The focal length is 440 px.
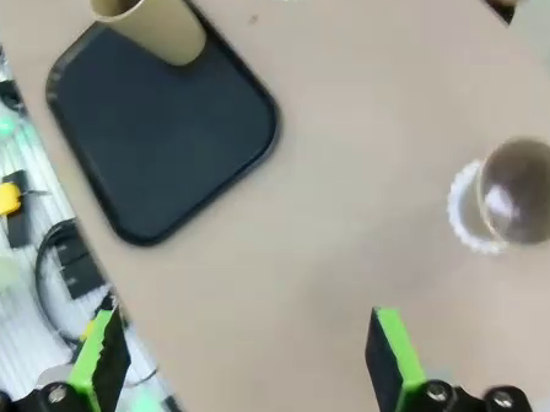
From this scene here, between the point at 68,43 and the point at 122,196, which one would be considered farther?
the point at 68,43

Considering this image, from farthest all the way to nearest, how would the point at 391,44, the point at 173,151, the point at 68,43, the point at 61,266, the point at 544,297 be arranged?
the point at 61,266, the point at 68,43, the point at 173,151, the point at 391,44, the point at 544,297

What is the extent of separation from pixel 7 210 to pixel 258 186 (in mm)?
549

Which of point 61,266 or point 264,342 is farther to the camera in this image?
point 61,266

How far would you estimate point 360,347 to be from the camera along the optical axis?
47.0 cm

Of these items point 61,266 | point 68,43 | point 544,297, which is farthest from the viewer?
point 61,266

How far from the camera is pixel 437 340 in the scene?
450mm

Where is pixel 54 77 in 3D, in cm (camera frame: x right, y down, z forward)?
(-33.8, -19.9, 60.8)

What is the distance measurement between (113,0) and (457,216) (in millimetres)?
457

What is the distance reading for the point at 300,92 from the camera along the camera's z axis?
1.692 ft

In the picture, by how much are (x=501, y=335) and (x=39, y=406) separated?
18.46 inches

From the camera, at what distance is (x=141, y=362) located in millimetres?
691

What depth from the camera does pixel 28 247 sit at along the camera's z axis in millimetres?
771

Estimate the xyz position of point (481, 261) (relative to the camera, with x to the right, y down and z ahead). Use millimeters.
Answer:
(226, 61, 446)

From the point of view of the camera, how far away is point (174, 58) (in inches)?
20.92

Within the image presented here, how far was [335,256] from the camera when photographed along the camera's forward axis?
0.487 metres

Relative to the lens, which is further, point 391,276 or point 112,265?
point 112,265

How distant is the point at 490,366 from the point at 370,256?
7.40 inches

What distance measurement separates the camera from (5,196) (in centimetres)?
75.7

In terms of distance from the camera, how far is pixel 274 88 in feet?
1.720

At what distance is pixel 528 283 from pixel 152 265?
0.446 metres

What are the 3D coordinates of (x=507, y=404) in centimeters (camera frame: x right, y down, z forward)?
(5.4, 4.5, 8.5)

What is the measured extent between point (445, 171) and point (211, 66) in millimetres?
312
